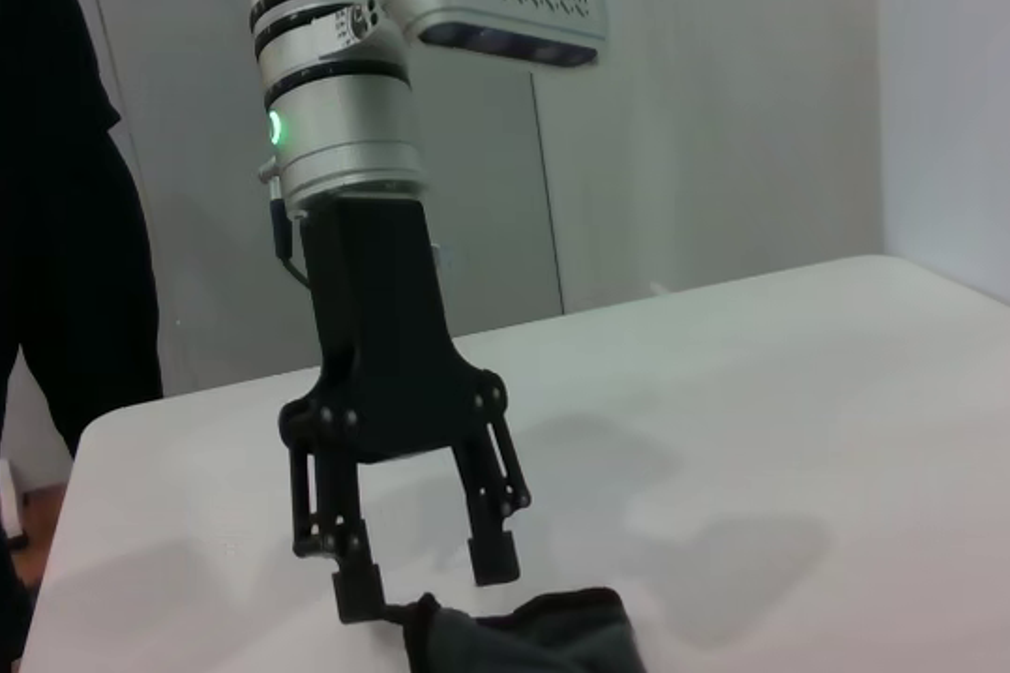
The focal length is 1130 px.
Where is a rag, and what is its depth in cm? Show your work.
Location: (521, 638)
Endpoints: (405, 629), (632, 629)
Apparent size = 632 − 405 = 227 px
Actual size ≈ 8.8 cm
Depth = focal length × actual size / apparent size = 1130 × 8.8 / 227 = 43.8 cm
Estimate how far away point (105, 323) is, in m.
1.380
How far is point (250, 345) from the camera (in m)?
2.134
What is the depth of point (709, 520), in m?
0.538
